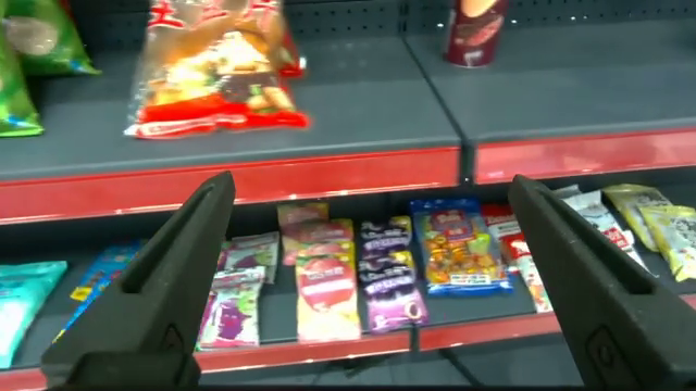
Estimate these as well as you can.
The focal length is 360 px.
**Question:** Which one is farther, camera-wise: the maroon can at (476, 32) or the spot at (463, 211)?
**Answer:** spot at (463, 211)

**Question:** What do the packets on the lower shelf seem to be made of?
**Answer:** Thin plastic or foil film

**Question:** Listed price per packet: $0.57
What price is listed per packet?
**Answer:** $0.57

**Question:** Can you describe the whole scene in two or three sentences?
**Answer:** The photo shows dark shelves with red front edges, stocked with colourful packaged goods. The upper shelf has a few larger bags and a round container, while the lower shelf has a row of smaller packets. Two dark gripper fingers reach in from the bottom of the view.

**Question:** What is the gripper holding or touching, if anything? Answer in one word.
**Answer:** Nothing

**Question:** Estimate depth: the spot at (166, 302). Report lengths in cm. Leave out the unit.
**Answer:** 8.0

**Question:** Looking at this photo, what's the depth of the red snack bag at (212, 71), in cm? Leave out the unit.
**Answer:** 35.4

